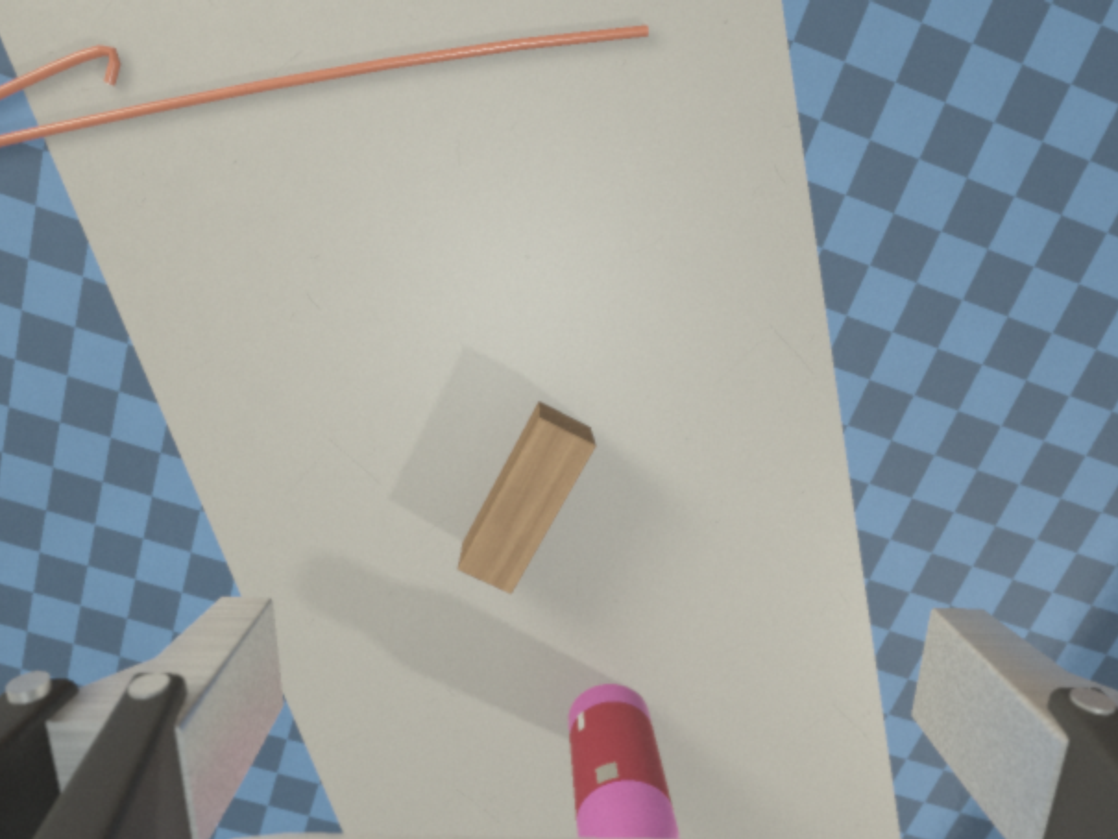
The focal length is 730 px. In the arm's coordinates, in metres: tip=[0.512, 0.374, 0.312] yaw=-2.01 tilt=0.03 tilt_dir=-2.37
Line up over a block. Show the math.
Block: pixel (525, 498)
Going straight down, the gripper lands at: (551, 370)
Gap right in the image ≈ -0.012 m
Gap up in the image ≈ -0.052 m
Image right, in the arm's axes = (cos(yaw), sin(yaw)) = (cos(-2.01), sin(-2.01)) = (-0.425, -0.905)
Image up, in the arm's axes = (-sin(yaw), cos(yaw)) = (0.905, -0.425)
Move = gap right · image right + gap up · image up = -0.012 · (-0.425, -0.905) + (-0.052) · (0.905, -0.425) = (-0.042, 0.033) m
Goal = tip + move = (0.512, 0.374) + (-0.042, 0.033) = (0.470, 0.407) m
Distance to move = √((-0.042)² + 0.033²) = 0.053 m
Already lined up (within 0.02 m)? 0.053 ≥ 0.02, so no
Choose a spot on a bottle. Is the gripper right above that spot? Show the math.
Bottle: pixel (618, 767)
Going straight down, the gripper lands at: (551, 370)
Gap right in the image ≈ 0.032 m
Gap up in the image ≈ -0.172 m
Image right, in the arm's axes = (cos(yaw), sin(yaw)) = (cos(-2.01), sin(-2.01)) = (-0.425, -0.905)
Image up, in the arm's axes = (-sin(yaw), cos(yaw)) = (0.905, -0.425)
Move = gap right · image right + gap up · image up = 0.032 · (-0.425, -0.905) + (-0.172) · (0.905, -0.425) = (-0.169, 0.044) m
Goal = tip + move = (0.512, 0.374) + (-0.169, 0.044) = (0.343, 0.418) m
Distance to move = √((-0.169)² + 0.044²) = 0.175 m
Lined up (within 0.02 m)? 0.175 ≥ 0.02, so no
